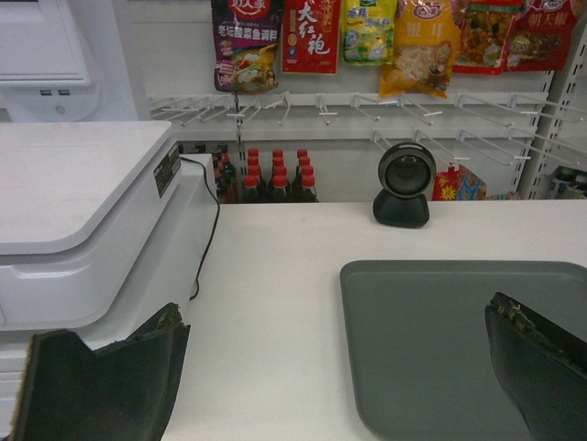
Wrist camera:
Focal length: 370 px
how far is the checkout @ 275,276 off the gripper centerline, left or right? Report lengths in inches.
Estimate: 1.7 in left.

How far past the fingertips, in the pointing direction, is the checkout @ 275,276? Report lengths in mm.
The checkout @ 275,276: 327 mm.

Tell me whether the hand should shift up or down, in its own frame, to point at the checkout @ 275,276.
Move down.

